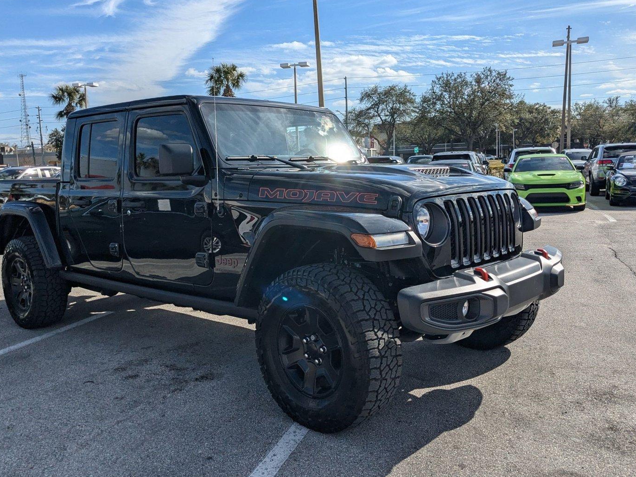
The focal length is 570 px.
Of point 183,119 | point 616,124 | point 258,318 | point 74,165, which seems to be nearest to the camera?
point 258,318

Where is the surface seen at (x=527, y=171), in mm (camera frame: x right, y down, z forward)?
(5306, -1703, 14396)

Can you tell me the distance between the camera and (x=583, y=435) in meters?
3.08

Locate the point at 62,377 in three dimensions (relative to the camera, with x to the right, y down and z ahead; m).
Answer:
(-1.83, 1.00, 4.11)

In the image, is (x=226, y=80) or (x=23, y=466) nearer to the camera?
(x=23, y=466)

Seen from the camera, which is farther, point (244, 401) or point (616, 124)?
point (616, 124)

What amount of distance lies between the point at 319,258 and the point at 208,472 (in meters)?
1.38

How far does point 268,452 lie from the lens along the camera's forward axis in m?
2.98

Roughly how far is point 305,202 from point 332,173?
0.91 feet

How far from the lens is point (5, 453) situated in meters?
3.05

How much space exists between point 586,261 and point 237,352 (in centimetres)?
540

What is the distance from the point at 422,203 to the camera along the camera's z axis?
3121 millimetres

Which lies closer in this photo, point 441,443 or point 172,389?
point 441,443

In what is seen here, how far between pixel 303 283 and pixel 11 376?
2.55 meters

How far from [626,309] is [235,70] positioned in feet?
105

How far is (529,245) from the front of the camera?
8550mm

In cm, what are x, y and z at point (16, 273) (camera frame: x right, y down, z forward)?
(-287, 33, 543)

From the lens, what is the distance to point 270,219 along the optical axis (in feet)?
10.7

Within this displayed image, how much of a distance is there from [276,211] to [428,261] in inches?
35.6

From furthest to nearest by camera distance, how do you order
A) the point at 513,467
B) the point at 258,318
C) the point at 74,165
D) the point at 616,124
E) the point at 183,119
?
the point at 616,124, the point at 74,165, the point at 183,119, the point at 258,318, the point at 513,467

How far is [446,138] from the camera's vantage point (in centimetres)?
6559

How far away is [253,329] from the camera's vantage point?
17.2ft

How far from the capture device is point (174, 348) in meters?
4.72
